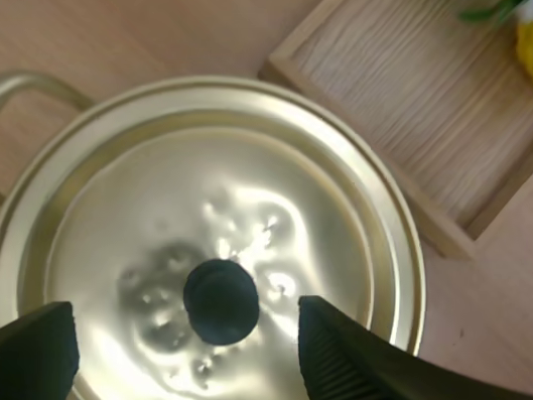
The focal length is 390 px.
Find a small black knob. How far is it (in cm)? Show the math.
Location: (220, 291)
Opposite edges: (208, 260), (234, 342)
Size in pixels = √((234 - 208)² + (342 - 260)²) = 86 px
True size ≈ 2.9 cm
Depth = focal length · true size / size in pixels = 390 · 2.9 / 86 = 13.2 cm
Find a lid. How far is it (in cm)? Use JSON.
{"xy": [179, 174], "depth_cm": 14.8}
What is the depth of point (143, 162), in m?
0.147
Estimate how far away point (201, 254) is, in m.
0.145
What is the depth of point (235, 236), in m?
0.148
